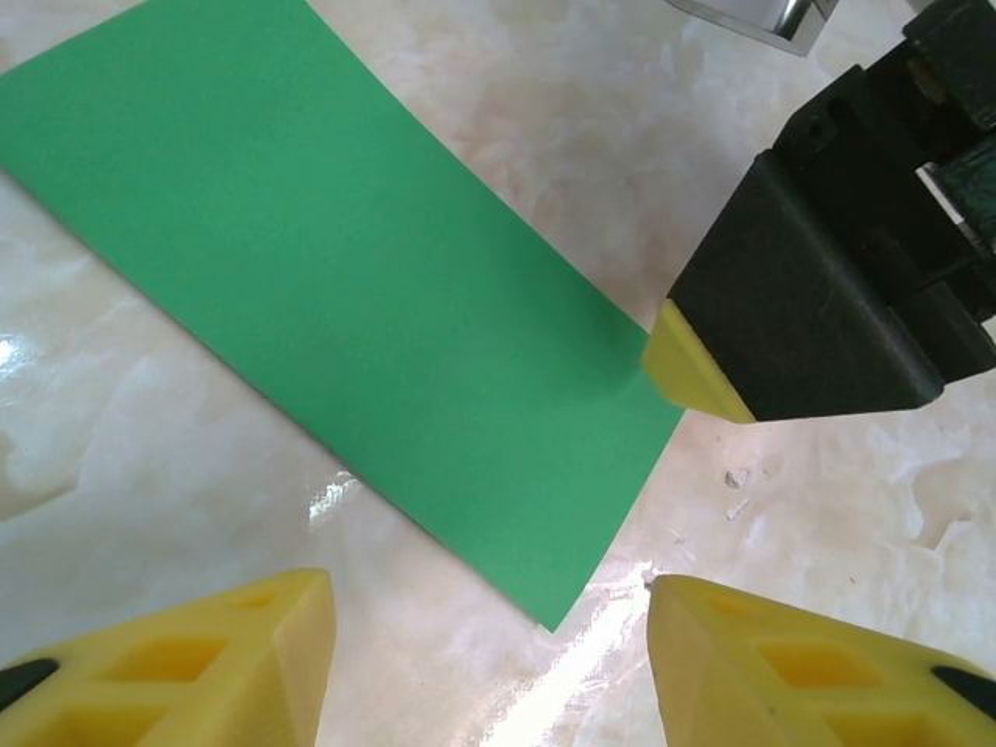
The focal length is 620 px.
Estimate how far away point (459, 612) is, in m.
0.16
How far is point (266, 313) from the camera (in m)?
0.16
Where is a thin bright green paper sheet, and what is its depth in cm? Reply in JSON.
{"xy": [212, 140], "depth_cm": 16.6}
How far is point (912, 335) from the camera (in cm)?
11.6
